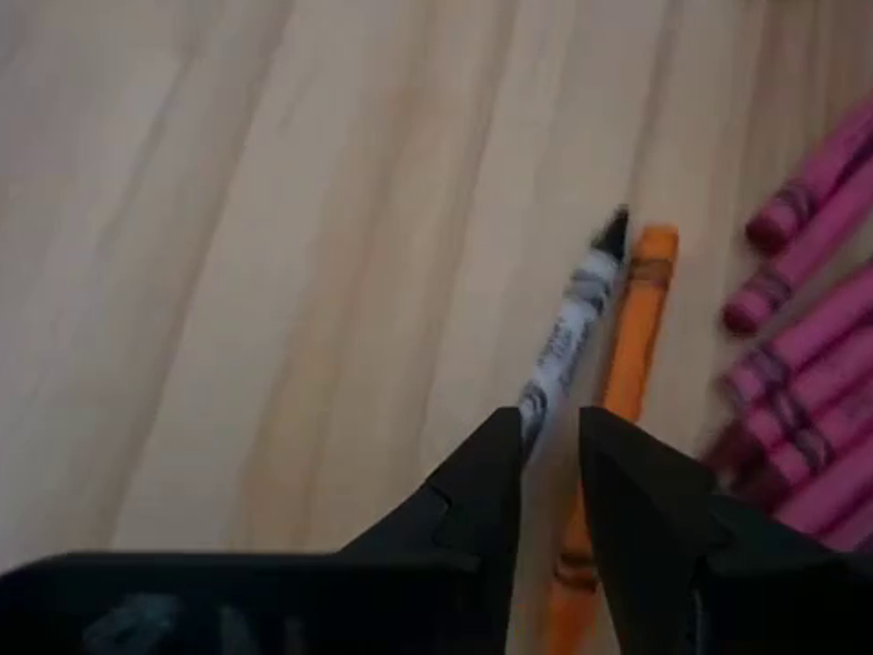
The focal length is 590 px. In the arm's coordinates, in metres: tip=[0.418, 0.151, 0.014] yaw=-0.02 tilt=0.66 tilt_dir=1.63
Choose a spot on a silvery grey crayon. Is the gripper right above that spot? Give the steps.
Silvery grey crayon: pixel (562, 346)
Spot straight below the gripper: (560, 442)
Error right in the picture ≈ 0.001 m
Error up in the picture ≈ 0.018 m
Picture right, in the arm's axes = (cos(yaw), sin(yaw)) = (cos(-0.02), sin(-0.02)) = (1.000, -0.020)
Picture up, in the arm's axes = (-sin(yaw), cos(yaw)) = (0.020, 1.000)
Move = error right × picture right + error up × picture up = 0.001 × (1.000, -0.020) + 0.018 × (0.020, 1.000) = (0.001, 0.018) m
New position = tip + move = (0.418, 0.151) + (0.001, 0.018) = (0.419, 0.169) m
Length of the move = √(0.001² + 0.018²) = 0.018 m
Lined up (within 0.02 m)? 0.018 < 0.02, so yes
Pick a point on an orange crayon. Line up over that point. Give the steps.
Orange crayon: pixel (622, 355)
Spot straight below the gripper: (560, 442)
Error right in the picture ≈ 0.013 m
Error up in the picture ≈ 0.016 m
Picture right, in the arm's axes = (cos(yaw), sin(yaw)) = (cos(-0.02), sin(-0.02)) = (1.000, -0.020)
Picture up, in the arm's axes = (-sin(yaw), cos(yaw)) = (0.020, 1.000)
Move = error right × picture right + error up × picture up = 0.013 × (1.000, -0.020) + 0.016 × (0.020, 1.000) = (0.013, 0.016) m
New position = tip + move = (0.418, 0.151) + (0.013, 0.016) = (0.431, 0.167) m
Length of the move = √(0.013² + 0.016²) = 0.021 m
Lined up before the move (within 0.02 m)? 0.021 ≥ 0.02, so no
